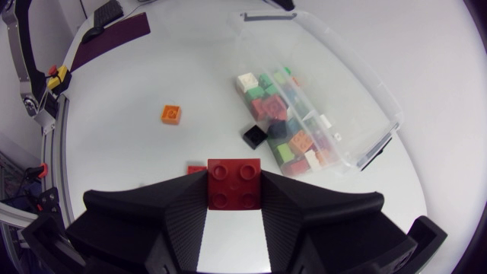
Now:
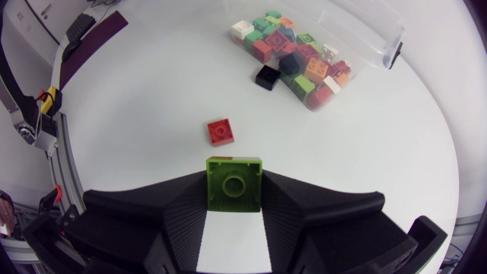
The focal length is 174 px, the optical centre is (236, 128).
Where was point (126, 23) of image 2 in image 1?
[149, 31]
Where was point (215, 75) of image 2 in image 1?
[209, 119]
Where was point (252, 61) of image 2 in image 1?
[246, 115]
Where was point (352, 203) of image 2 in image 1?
on the gripper
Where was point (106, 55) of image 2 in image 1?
[121, 58]
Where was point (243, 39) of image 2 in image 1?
[245, 93]
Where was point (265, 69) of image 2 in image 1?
[254, 129]
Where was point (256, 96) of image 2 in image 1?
[240, 151]
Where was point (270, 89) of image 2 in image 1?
[254, 148]
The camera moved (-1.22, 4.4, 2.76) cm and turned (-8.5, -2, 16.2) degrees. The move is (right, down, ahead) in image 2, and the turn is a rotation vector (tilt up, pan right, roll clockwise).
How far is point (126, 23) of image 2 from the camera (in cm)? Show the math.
Same point in image 1: (149, 31)
Lens distortion: too large to triangulate
Estimated depth ≈ 41.8 cm
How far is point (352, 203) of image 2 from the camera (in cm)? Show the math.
Same point in image 1: it moves with the camera, so can't triangulate
Estimated depth ≈ 3.9 cm
